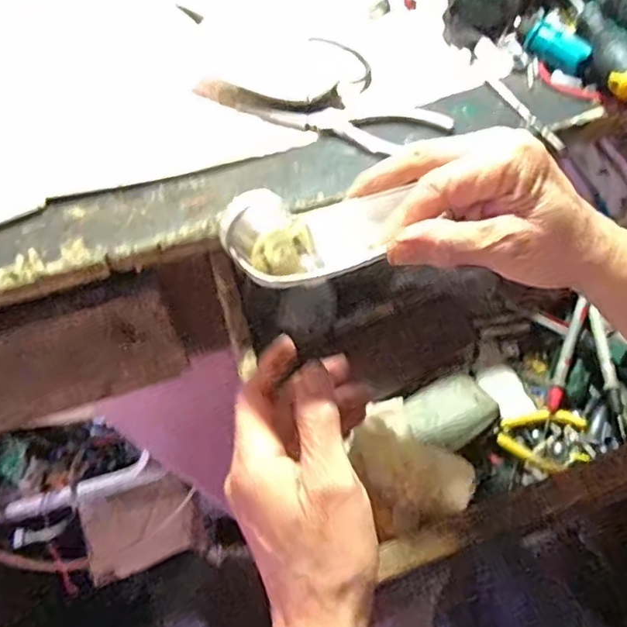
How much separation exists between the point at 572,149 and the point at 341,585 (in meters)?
0.44

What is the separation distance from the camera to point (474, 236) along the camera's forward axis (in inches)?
11.38

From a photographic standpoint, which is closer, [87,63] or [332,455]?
[332,455]

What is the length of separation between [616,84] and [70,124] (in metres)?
0.40

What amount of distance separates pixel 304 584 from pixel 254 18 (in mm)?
417

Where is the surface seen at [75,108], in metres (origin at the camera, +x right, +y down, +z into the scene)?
(-0.178, -0.155, 0.440)

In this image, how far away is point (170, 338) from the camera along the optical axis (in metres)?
0.50

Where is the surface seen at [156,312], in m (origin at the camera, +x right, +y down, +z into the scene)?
(-0.121, -0.002, 0.471)

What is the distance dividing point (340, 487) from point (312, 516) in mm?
18

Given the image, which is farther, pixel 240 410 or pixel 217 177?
pixel 217 177

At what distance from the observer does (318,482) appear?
11.92 inches

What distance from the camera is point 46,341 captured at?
1.486ft

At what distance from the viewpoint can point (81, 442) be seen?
820 mm

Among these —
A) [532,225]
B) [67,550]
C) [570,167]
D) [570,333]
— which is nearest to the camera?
[532,225]

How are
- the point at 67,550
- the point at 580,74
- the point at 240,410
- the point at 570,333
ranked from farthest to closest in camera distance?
the point at 67,550
the point at 570,333
the point at 580,74
the point at 240,410

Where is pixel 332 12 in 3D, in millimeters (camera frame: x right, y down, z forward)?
(17, -257, 480)

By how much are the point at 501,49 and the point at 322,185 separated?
0.20 meters

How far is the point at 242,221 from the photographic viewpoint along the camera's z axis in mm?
311

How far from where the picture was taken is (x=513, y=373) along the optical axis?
1.736 feet

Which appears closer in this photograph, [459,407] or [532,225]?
[532,225]

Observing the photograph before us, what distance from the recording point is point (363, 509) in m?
0.30

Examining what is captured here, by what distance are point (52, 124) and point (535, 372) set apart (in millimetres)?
448

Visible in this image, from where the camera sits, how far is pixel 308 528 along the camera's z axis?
29.6cm
